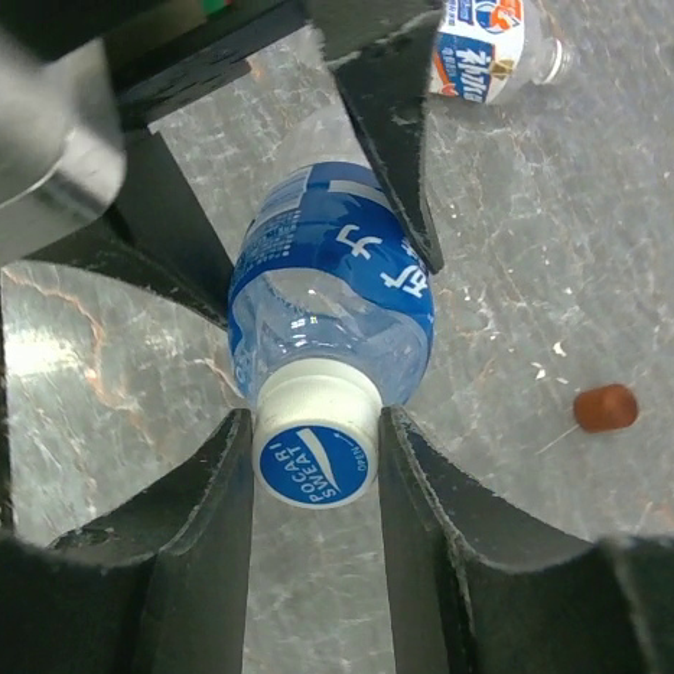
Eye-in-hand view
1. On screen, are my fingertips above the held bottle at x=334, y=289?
Nope
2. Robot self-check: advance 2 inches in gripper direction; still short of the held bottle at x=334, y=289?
Nope
